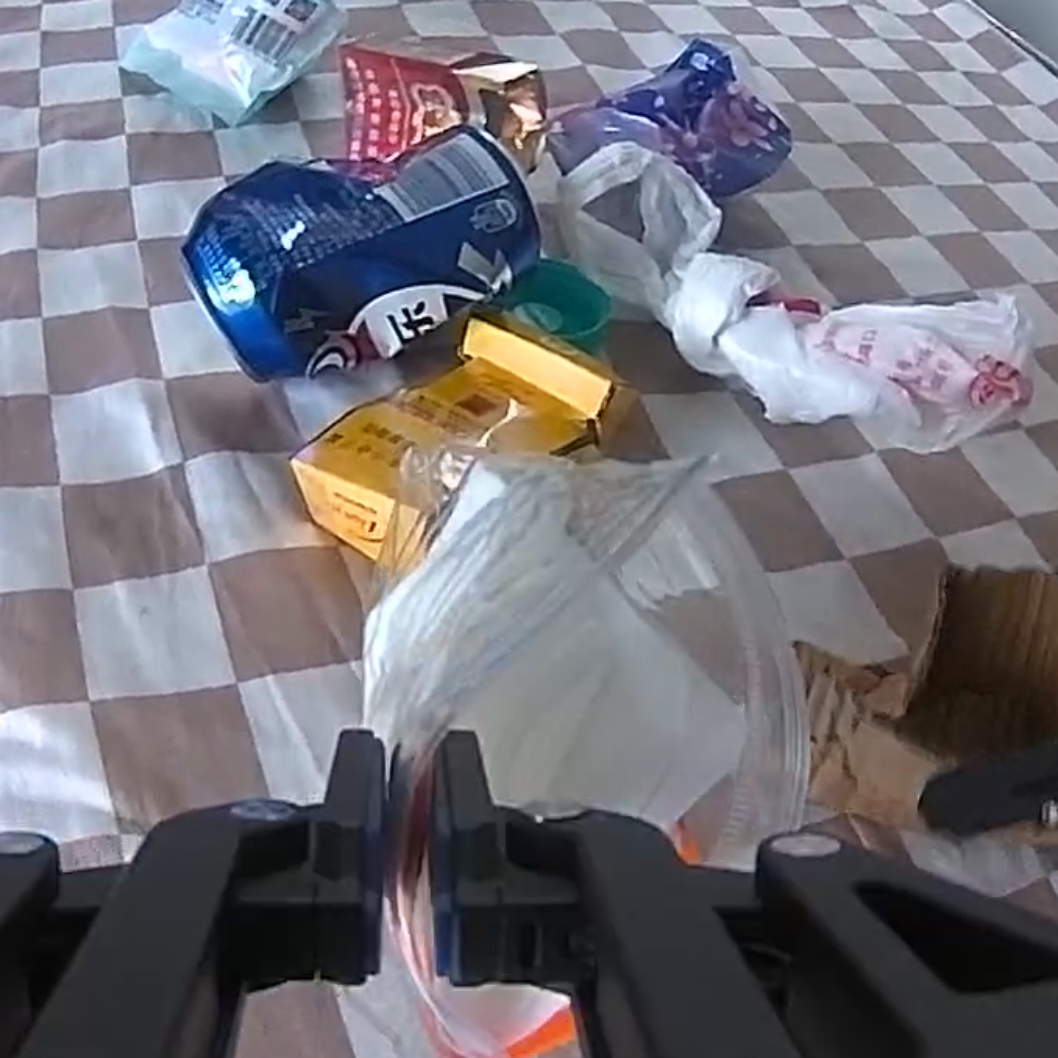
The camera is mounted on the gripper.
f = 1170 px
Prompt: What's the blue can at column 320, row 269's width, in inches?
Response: Edge to edge, the blue can at column 320, row 269 spans 2.4 inches.

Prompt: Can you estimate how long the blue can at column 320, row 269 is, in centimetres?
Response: The longest measurement of the blue can at column 320, row 269 is around 10.4 centimetres.

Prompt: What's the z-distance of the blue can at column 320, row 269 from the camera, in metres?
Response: The z-distance from the camera to the blue can at column 320, row 269 is 0.331 metres.

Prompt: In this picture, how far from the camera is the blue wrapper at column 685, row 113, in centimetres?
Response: In camera coordinates, the blue wrapper at column 685, row 113 has a depth of 42.8 centimetres.

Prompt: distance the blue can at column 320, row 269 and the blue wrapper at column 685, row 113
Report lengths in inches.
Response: The blue wrapper at column 685, row 113 lies at a distance from the blue can at column 320, row 269 of about 7.2 inches.

